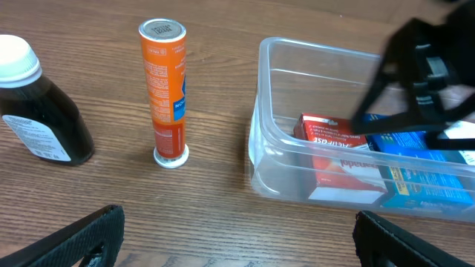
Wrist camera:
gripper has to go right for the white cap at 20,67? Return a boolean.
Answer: False
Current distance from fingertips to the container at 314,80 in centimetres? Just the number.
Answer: 20.5
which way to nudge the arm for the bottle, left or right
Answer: left
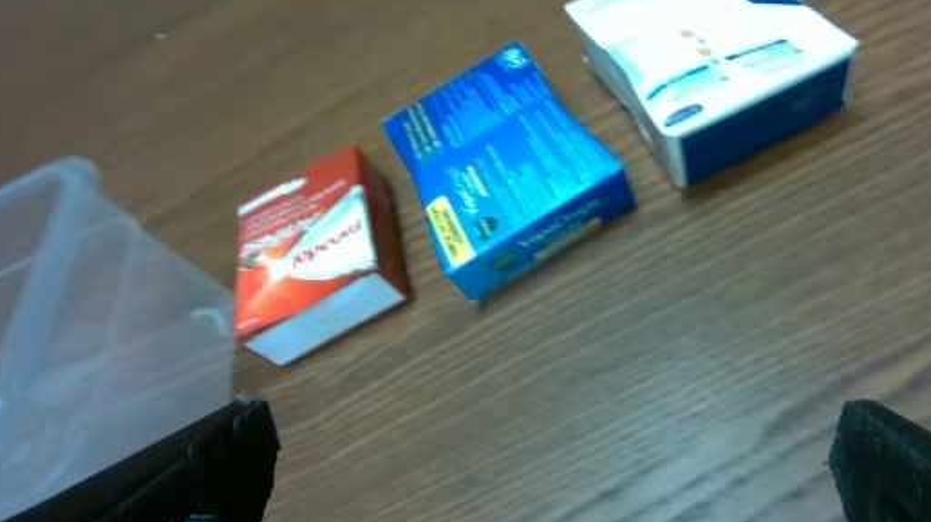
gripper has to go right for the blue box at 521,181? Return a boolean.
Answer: False
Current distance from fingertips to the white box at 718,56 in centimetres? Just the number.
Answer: 18.2
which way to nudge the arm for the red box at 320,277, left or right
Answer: left
